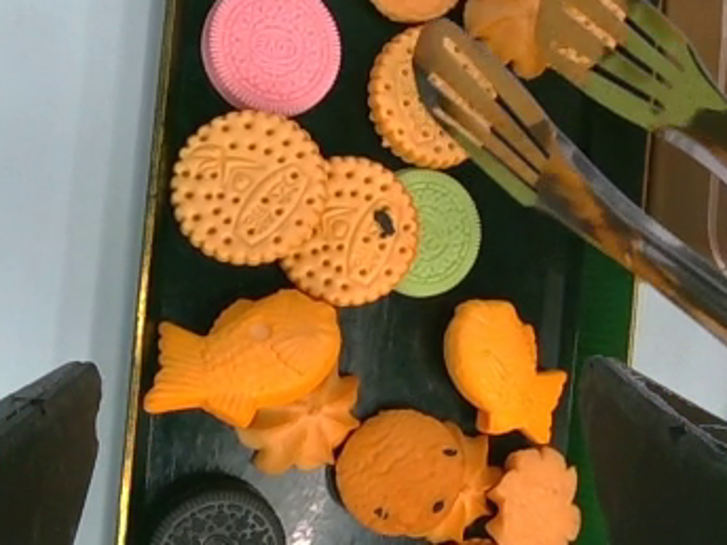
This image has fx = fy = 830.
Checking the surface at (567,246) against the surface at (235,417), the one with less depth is the surface at (235,417).
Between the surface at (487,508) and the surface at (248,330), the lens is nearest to the surface at (248,330).
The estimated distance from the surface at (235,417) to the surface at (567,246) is 15 cm.
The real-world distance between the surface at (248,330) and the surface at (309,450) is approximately 5 cm.
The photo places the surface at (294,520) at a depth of 28 cm.
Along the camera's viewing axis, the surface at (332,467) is 28 cm out.
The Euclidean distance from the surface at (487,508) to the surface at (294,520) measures 7 cm.
